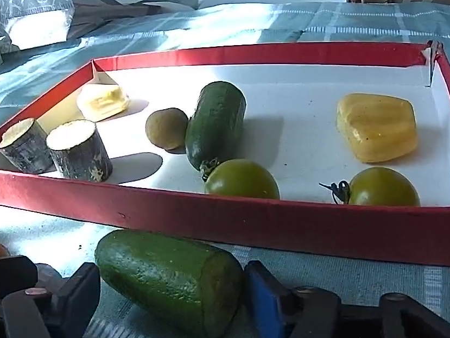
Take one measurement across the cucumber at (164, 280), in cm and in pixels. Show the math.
True span ≈ 2.8 cm
Edge pixels: (150, 312), (184, 239)
Span in pixels = √((184 − 150)² + (312 − 239)²) = 81 px
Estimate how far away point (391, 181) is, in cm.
15.3
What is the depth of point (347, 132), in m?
0.214
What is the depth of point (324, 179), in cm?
21.2
